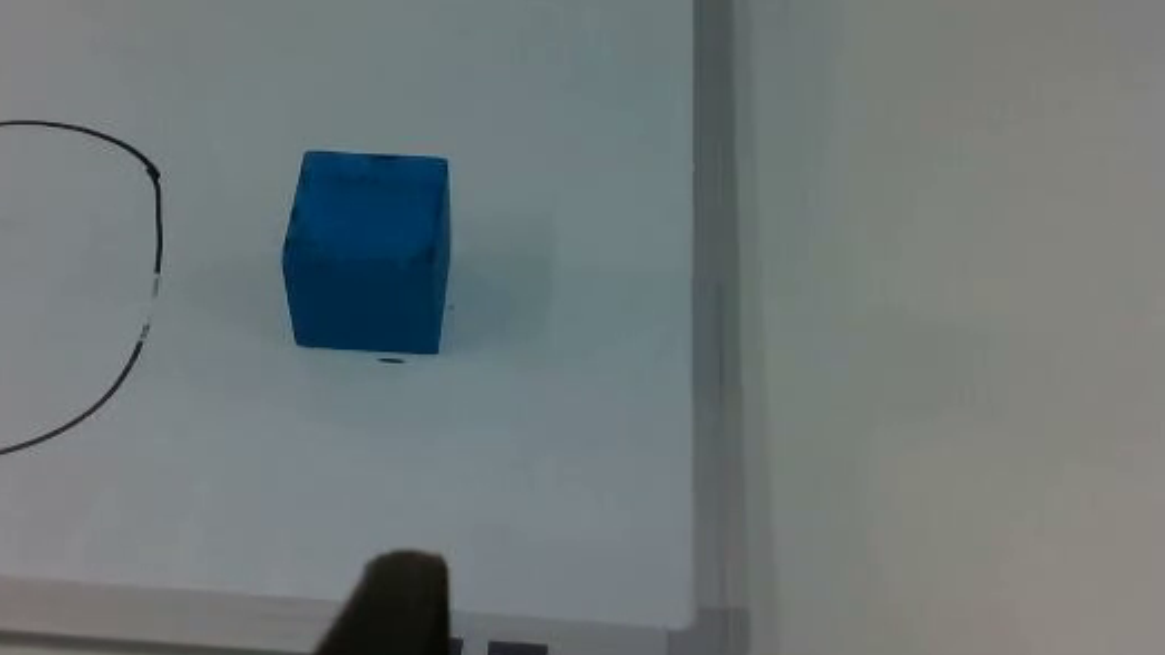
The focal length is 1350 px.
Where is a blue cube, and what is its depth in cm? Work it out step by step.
Location: (368, 226)
Endpoints: (361, 348), (371, 155)
Apparent size = √((371 − 361)² + (348 − 155)²) = 193 px
Actual size ≈ 6.6 cm
Depth = focal length × actual size ÷ apparent size = 1350 × 6.6 ÷ 193 = 46.2 cm
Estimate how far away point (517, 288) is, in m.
0.485
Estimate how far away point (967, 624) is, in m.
0.406
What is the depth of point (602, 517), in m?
0.425
